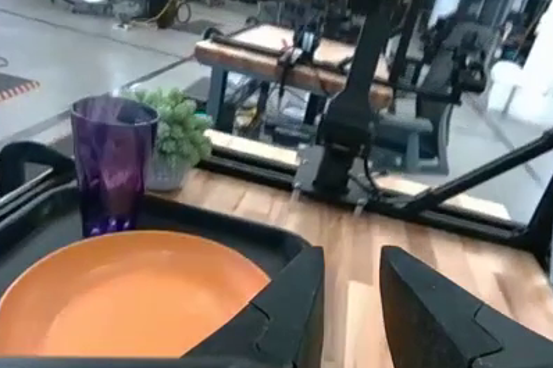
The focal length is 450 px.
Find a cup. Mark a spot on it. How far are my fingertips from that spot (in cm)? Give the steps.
Where the fingertips would meet: at (357, 269), depth ~ 11.0 cm
Cup: at (111, 165), depth ~ 47.9 cm
Forward = object depth - fingertip depth = 47.9 - 11.0 = 36.9 cm
Right of the fingertips ~ -22.8 cm
Down from the fingertips ~ -4.5 cm
Straight-line distance = sqrt(forward**2 + right**2 + down**2) = sqrt(36.9**2 + (-22.8)**2 + (-4.5)**2) = 43.6 cm
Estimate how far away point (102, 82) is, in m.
3.613
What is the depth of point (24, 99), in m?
2.985
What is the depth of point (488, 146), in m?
3.929
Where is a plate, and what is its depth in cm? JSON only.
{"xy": [120, 300], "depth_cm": 45.5}
